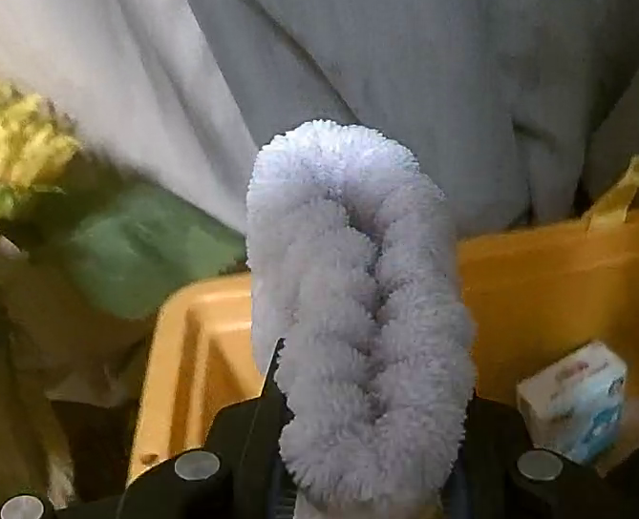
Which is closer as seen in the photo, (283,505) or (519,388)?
(283,505)

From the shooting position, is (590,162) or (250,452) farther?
(590,162)

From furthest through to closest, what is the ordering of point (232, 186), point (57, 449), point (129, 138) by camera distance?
point (232, 186) → point (129, 138) → point (57, 449)

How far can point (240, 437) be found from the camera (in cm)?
9.2

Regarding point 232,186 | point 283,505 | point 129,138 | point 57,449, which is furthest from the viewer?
point 232,186

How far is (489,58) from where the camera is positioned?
0.26m

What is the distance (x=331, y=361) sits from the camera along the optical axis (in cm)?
9.4

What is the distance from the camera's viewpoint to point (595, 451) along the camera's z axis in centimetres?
27.7

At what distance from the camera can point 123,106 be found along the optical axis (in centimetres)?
27.2

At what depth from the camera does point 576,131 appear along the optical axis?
295mm

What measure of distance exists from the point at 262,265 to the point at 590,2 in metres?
0.23

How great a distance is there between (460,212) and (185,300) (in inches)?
5.98

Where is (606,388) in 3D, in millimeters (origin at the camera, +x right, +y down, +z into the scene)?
(134, 64, 250)

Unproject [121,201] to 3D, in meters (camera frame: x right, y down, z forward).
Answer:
(-0.096, -0.026, 0.272)

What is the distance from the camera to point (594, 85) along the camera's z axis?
27.9 cm

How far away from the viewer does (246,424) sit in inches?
3.75

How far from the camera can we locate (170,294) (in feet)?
0.86

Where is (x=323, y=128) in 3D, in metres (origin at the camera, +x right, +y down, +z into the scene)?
(0.001, -0.028, 0.124)

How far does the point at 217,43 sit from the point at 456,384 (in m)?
0.29

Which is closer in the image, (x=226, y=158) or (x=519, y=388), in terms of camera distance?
(x=519, y=388)

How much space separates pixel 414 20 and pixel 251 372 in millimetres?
178

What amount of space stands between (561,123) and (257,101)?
18.0cm

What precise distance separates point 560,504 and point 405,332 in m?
0.04
